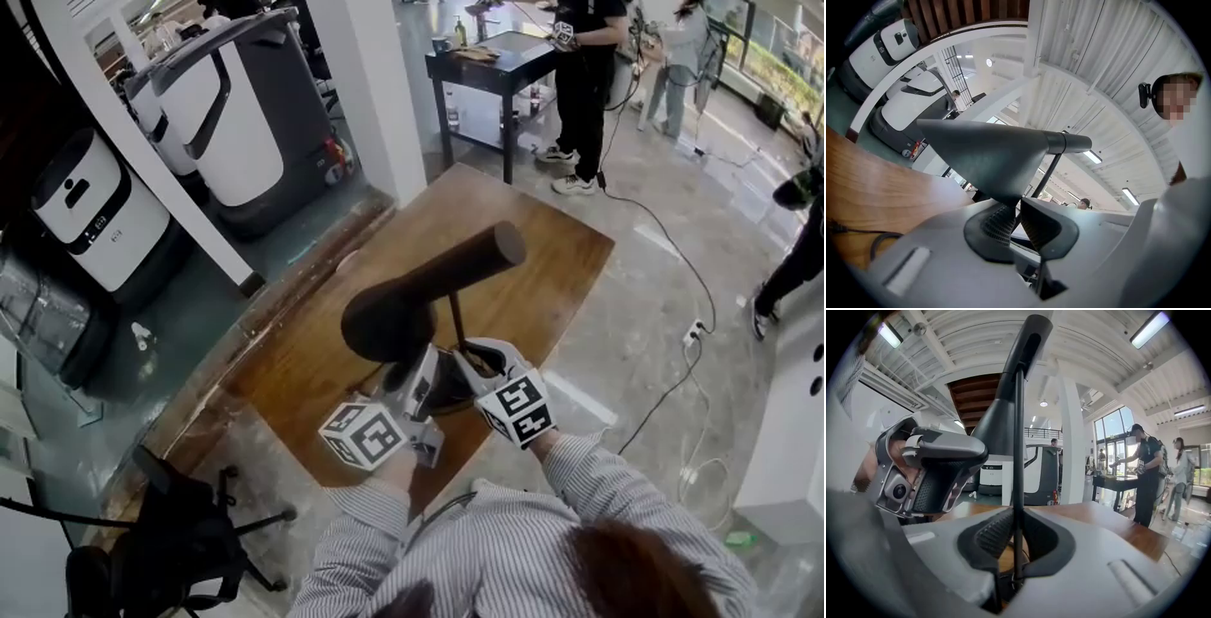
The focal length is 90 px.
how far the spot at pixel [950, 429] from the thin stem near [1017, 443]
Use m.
4.21 m or so.
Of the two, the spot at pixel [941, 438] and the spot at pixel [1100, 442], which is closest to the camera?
That would be the spot at pixel [941, 438].
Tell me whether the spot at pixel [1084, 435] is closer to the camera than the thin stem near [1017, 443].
nope
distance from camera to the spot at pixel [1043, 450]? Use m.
That's 1.46 m.
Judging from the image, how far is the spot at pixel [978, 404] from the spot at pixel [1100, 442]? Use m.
They're about 8.01 m apart.
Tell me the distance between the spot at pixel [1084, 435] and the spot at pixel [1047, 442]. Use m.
Looks like 5.78 m.
